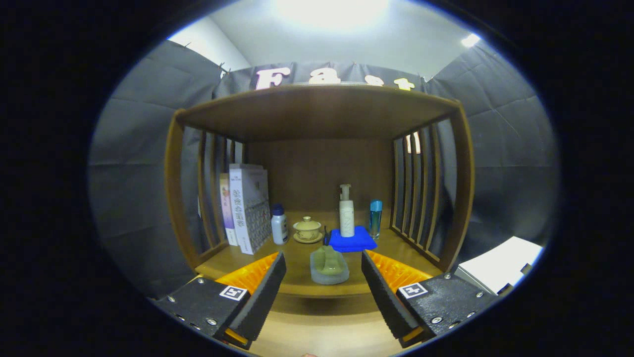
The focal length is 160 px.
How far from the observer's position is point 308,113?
294mm

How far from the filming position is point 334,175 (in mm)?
541

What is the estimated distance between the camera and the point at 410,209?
1.319ft

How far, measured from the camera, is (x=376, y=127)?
15.07 inches

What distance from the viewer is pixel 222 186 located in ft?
1.23

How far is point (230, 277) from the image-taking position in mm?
83

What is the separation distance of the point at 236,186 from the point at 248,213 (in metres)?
0.08

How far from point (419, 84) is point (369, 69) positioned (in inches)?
18.65

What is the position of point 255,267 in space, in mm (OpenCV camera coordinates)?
(-53, 77, 107)

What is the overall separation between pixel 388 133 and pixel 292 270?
48.2cm

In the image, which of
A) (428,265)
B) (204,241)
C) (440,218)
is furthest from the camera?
(440,218)

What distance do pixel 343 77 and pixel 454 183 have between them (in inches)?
45.43

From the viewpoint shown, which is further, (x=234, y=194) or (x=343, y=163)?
(x=343, y=163)

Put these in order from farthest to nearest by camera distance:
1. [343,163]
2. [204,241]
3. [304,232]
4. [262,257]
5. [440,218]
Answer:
[440,218]
[204,241]
[343,163]
[304,232]
[262,257]

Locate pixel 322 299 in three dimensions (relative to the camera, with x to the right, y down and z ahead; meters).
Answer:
(0.003, 0.223, 0.210)

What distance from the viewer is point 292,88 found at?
0.19 m

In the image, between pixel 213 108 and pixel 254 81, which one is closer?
pixel 213 108

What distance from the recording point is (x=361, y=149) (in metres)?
0.53

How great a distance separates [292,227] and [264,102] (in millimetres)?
457

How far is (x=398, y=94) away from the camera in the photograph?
19.3 centimetres

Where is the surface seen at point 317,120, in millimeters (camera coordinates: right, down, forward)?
(-9, -165, 336)

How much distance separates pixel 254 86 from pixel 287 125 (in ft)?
3.15

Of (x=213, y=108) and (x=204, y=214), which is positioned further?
(x=204, y=214)
